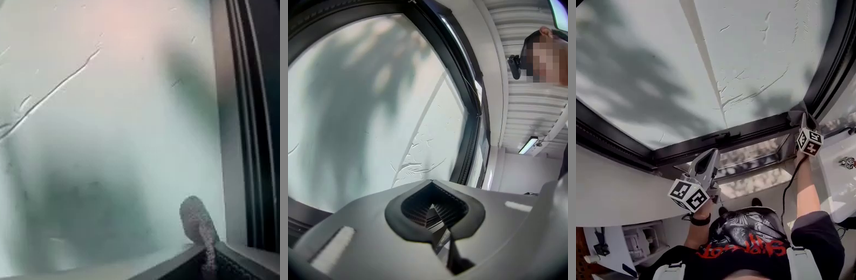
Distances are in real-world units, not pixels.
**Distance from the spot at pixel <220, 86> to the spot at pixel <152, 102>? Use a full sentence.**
A string stretched from the spot at pixel <152, 102> to the spot at pixel <220, 86> would measure 77 millimetres.

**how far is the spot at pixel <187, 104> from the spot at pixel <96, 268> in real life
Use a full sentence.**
Going straight from the spot at pixel <96, 268> to the spot at pixel <187, 104> covers 201 millimetres.

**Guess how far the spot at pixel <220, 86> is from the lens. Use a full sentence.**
The spot at pixel <220, 86> has a depth from the camera of 177 millimetres.

